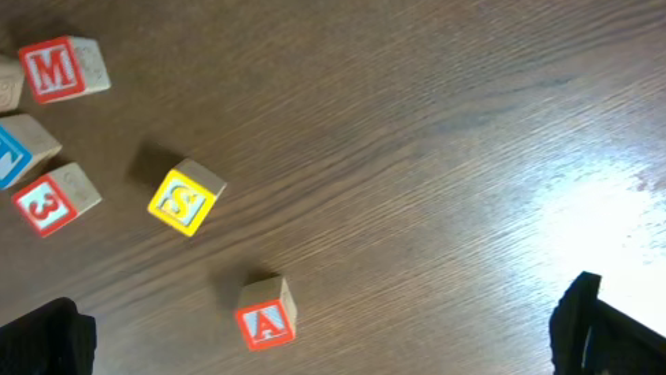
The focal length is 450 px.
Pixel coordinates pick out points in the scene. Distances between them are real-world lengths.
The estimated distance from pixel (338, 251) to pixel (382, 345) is 78 millimetres.
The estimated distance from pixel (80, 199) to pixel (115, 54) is 91 millimetres.
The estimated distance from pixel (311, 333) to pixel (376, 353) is 49 millimetres.
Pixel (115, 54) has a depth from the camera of 254 millimetres.
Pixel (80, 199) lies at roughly 259 millimetres from the camera.
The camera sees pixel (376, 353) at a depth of 320 millimetres.
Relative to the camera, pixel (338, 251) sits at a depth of 296 millimetres.
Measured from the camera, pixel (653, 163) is 288 millimetres away.
